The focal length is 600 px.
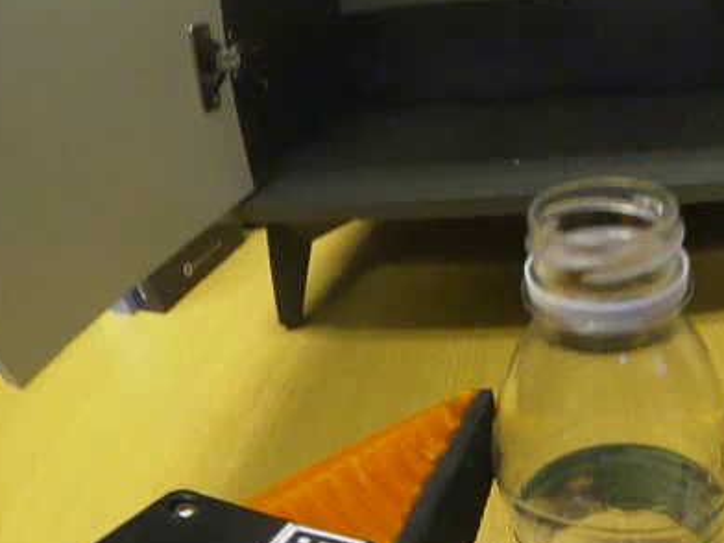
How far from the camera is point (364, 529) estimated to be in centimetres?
10.0

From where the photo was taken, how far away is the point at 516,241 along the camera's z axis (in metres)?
0.532

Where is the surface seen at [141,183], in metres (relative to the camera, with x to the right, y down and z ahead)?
(-0.128, -0.046, 0.317)

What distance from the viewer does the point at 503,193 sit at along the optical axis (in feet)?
1.172

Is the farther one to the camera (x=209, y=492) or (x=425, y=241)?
(x=425, y=241)

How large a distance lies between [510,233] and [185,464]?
0.376 meters

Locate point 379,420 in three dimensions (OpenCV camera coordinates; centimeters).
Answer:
(0.5, 11.0, 38.4)

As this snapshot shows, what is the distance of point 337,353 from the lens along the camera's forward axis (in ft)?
1.497

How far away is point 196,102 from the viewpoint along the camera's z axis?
35.8cm

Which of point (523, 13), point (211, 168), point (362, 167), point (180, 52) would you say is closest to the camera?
point (180, 52)

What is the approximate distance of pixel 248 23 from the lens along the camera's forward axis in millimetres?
400

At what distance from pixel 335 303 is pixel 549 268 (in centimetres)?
41.3

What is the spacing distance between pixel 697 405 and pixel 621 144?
334 mm

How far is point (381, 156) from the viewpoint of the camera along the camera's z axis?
44.9cm

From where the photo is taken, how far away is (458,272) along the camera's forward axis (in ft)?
1.690

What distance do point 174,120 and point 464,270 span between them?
0.288 metres

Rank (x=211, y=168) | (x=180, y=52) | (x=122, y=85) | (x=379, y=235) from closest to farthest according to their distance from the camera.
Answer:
(x=122, y=85) < (x=180, y=52) < (x=211, y=168) < (x=379, y=235)

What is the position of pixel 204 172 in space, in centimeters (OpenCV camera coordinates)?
(-10.6, -6.5, 37.3)

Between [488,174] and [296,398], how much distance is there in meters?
0.226

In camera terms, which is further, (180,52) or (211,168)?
(211,168)

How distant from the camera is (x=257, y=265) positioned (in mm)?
614

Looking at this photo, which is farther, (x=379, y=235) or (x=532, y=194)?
(x=379, y=235)

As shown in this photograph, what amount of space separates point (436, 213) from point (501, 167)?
0.063m
